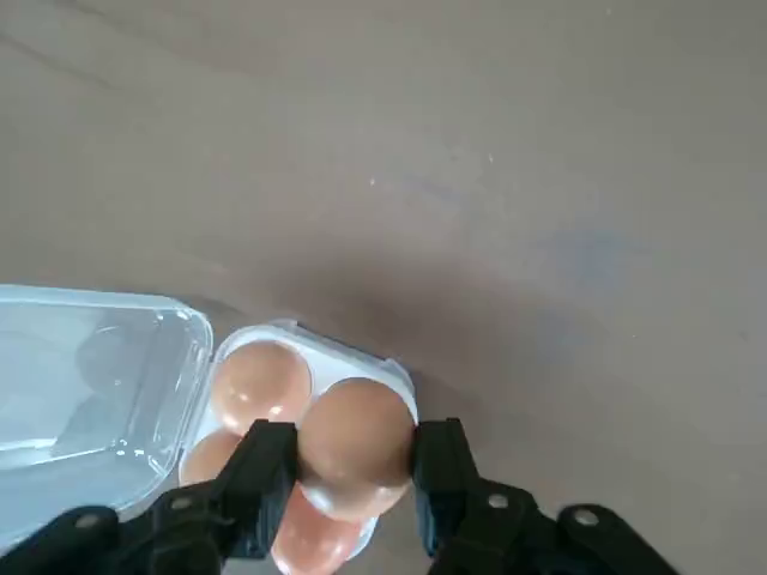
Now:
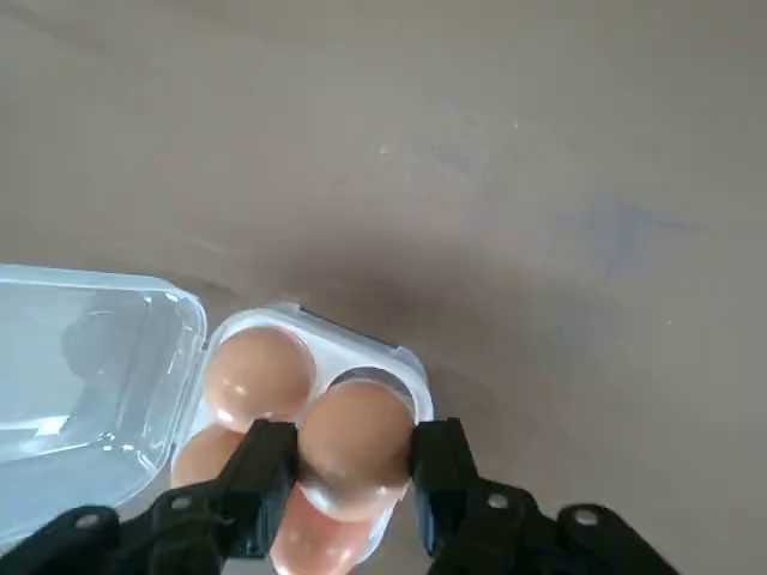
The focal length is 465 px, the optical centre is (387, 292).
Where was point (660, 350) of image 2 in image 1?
[625, 361]
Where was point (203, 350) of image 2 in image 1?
[209, 363]
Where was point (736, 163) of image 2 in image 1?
[686, 193]
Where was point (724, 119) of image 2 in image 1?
[674, 155]
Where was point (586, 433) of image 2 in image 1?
[559, 437]
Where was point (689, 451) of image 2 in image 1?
[653, 453]
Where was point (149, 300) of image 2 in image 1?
[161, 318]
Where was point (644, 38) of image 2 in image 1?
[602, 85]
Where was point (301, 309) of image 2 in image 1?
[298, 325]
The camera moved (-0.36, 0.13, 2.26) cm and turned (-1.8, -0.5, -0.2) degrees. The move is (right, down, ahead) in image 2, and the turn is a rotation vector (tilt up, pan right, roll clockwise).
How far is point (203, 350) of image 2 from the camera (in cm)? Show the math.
Same point in image 1: (209, 363)
Lens distortion: small
Without the rotation = (209, 363) rotated by (1.8, 0.5, 0.2) degrees = (214, 347)
Parallax in x = 214 - 203 = 11 px
Pixels from centre = 214 - 387 = -173 px
Depth = (focal length × move right - pixels from centre × move ahead) / parallax = (465 × (-0.36) - (-173) × 2.26) / 11 = (-167.4 - (-390.98)) / 11 = 223.58 / 11 = 20.3 cm
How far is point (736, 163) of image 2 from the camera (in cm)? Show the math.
Same point in image 1: (686, 193)
Lens distortion: small
Without the rotation = (686, 193) rotated by (1.8, 0.5, 0.2) degrees = (694, 178)
Parallax in x = 694 - 736 = -42 px
Pixels from centre = 694 - 387 = 307 px
Depth = (focal length × move right - pixels from centre × move ahead) / parallax = (465 × (-0.36) - 307 × 2.26) / (-42) = (-167.4 - 693.82) / (-42) = -861.22 / (-42) = 20.5 cm
